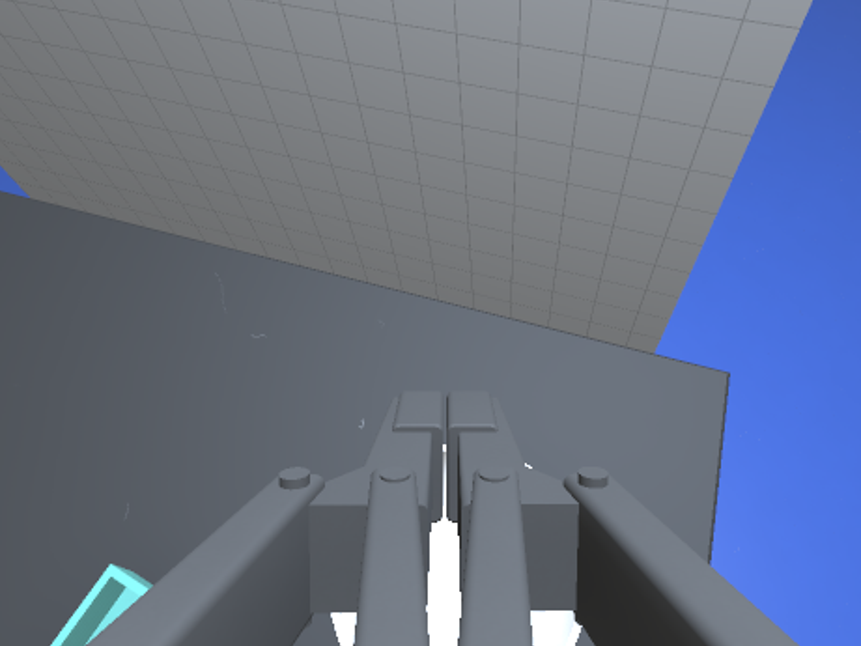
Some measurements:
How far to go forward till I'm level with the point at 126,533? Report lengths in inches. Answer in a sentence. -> The approach depth from the fingertips to the point at 126,533 is about 7.2 inches.
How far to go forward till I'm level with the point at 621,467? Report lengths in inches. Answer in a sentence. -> The approach depth from the fingertips to the point at 621,467 is about 7.4 inches.
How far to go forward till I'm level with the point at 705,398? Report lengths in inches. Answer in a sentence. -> The approach depth from the fingertips to the point at 705,398 is about 8.2 inches.
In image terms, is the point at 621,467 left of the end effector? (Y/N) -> N
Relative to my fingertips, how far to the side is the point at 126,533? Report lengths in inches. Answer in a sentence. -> The arm's lateral step to align the jaws with the point at 126,533 is 6.3 inches to the left.
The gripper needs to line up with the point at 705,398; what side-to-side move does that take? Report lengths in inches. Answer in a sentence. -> Lining my fingers up with the point at 705,398 takes a sideways move of 5.5 inches to the right.
